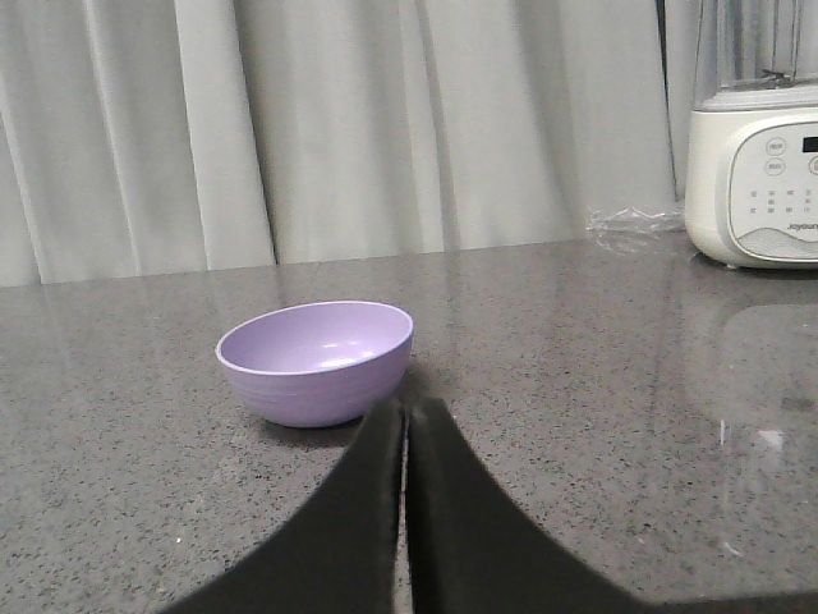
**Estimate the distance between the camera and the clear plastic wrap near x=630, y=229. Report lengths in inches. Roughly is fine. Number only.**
34

